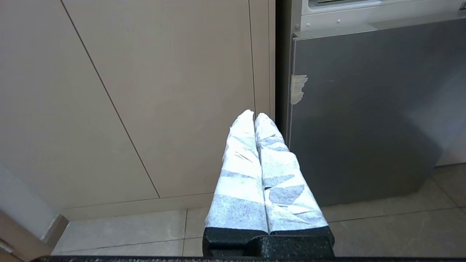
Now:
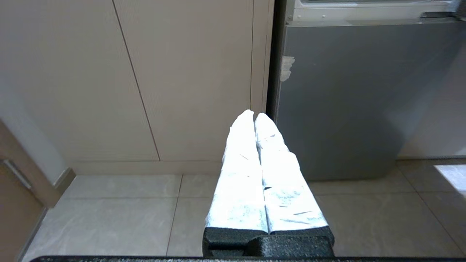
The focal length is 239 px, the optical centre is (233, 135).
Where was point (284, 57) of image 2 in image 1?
[294, 77]
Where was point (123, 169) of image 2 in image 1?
[120, 210]
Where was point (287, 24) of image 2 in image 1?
[294, 37]
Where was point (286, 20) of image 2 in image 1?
[293, 32]
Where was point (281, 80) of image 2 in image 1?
[292, 103]
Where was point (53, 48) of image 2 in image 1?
[14, 93]
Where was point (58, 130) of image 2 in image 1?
[40, 179]
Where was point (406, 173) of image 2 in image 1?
[441, 183]
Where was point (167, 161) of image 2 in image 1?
[168, 197]
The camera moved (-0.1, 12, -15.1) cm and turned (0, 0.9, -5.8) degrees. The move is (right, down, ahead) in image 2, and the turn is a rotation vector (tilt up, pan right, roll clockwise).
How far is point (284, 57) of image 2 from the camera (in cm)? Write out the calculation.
In image 1: (294, 77)
Lens distortion: small
Corrected for the turn = (294, 77) rotated by (0, -0.9, 5.8) degrees = (296, 83)
Disparity in y = 83 − 57 = 26 px
Pixels from centre = 83 − 135 = -52 px
Depth = (focal length × move down − pixels from centre × move ahead) / disparity = (239 × 12 − (-52) × (-15.1)) / 26 = (2868 − 785.2) / 26 = 2082.8 / 26 = 80.1 cm
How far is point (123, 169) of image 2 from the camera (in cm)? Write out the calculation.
In image 1: (120, 210)
Lens distortion: small
Corrected for the turn = (120, 210) rotated by (0, -0.9, 5.8) degrees = (108, 199)
Disparity in y = 199 − 169 = 30 px
Pixels from centre = 199 − 135 = 64 px
Depth = (focal length × move down − pixels from centre × move ahead) / disparity = (239 × 12 − 64 × (-15.1)) / 30 = (2868 − (-966.4)) / 30 = 3834.4 / 30 = 127.8 cm
